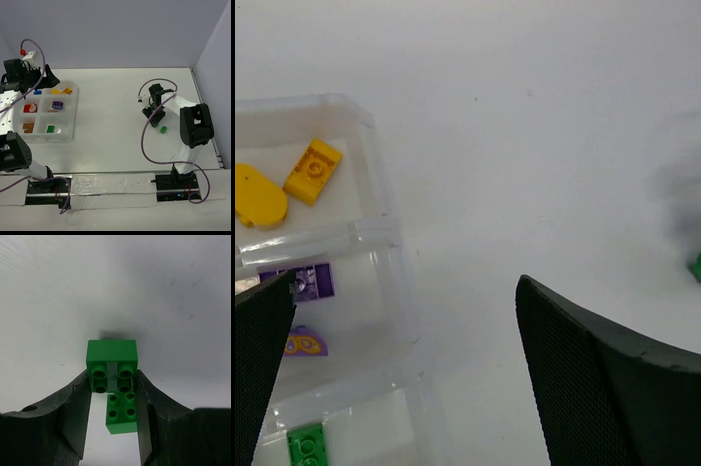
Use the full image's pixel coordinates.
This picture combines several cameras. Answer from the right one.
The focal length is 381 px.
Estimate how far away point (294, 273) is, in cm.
32.1
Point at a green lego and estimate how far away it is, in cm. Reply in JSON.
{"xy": [307, 447], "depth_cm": 33.8}
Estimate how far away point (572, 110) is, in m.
0.510
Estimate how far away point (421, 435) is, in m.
0.382
